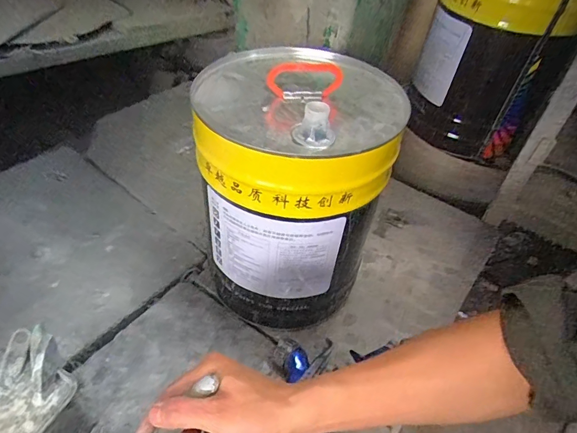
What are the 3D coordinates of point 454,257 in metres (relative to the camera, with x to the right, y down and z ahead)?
(0.310, 0.076, 0.754)

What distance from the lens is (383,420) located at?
13.23 inches

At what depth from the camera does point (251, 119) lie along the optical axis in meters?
0.445

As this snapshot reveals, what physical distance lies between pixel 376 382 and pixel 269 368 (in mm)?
278

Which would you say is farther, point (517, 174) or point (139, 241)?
point (139, 241)

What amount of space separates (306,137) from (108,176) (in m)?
0.593

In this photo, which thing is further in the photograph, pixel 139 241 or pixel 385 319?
pixel 139 241

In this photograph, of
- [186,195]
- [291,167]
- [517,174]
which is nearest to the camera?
[291,167]

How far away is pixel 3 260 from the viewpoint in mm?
649

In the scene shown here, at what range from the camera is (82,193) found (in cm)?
80.0

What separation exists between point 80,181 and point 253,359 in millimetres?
542

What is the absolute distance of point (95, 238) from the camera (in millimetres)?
715

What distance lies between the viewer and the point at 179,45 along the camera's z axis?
1.196 metres

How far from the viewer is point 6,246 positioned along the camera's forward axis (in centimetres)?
67.9

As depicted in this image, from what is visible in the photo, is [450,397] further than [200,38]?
No

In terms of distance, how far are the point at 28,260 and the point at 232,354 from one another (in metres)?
0.401

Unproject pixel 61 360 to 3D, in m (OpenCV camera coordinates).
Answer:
(-0.332, 0.209, 0.564)

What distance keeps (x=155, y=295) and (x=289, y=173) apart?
14.80 inches

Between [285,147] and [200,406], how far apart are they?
0.254 metres

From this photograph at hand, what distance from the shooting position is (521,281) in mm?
764

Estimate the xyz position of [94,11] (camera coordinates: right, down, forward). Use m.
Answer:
(-0.526, -0.554, 1.050)

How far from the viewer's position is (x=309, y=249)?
0.496m

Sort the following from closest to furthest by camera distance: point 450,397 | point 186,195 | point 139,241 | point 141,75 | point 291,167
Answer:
point 450,397
point 291,167
point 139,241
point 186,195
point 141,75
